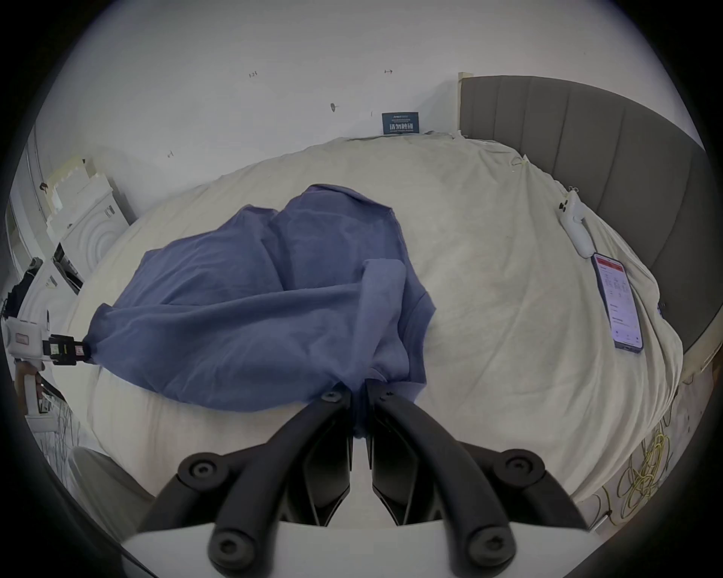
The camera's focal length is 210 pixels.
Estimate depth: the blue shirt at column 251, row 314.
About 7.4 in.
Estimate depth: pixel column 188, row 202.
About 24.3 in.
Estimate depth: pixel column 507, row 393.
About 5.4 in.
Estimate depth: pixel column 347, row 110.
About 29.8 in.
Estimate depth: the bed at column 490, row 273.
About 8.5 in.
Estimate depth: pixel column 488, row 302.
About 7.7 in.
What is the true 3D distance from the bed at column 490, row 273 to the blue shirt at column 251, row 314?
About 10.2 in.
